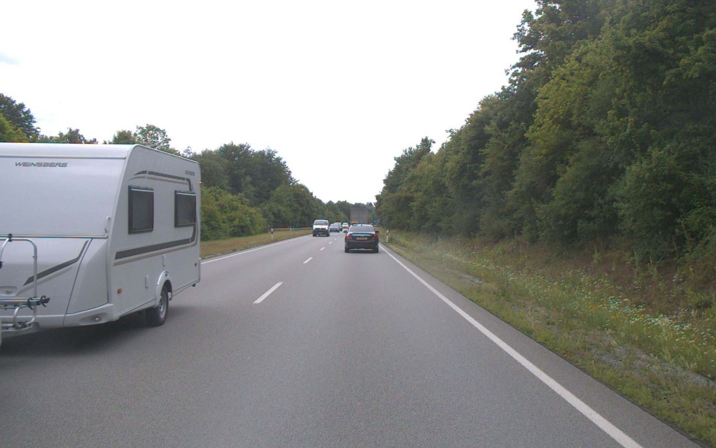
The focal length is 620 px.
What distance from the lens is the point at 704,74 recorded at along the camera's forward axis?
13.6 m

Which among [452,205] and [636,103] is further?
[452,205]

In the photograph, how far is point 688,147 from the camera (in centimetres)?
1452

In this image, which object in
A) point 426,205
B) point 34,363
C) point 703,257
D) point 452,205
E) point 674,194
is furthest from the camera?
point 426,205

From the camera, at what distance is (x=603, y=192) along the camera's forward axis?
18.6 metres

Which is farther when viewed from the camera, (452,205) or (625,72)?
(452,205)

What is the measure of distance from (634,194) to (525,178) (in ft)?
34.3

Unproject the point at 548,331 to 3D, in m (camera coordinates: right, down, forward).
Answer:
(2.60, 1.40, 8.45)

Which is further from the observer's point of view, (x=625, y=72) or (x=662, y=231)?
(x=625, y=72)

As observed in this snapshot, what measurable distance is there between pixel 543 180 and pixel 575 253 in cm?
288

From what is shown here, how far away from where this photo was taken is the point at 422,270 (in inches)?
822

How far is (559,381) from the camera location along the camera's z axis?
6114mm

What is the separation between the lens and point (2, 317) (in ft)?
17.0

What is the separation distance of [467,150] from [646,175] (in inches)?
856

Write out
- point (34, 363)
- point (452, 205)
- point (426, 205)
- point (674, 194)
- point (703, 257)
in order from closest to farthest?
point (34, 363), point (703, 257), point (674, 194), point (452, 205), point (426, 205)

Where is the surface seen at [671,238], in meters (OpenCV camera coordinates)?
(7.67, 0.33, 15.03)

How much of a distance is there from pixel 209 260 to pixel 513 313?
5.83 meters

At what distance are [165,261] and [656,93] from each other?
1378 cm

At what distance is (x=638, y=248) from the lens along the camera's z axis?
53.5 ft

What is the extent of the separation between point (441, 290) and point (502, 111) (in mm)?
20717

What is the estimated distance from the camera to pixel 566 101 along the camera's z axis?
2191 centimetres

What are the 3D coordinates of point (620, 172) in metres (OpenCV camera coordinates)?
(7.33, -1.36, 17.20)

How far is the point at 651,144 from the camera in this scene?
601 inches
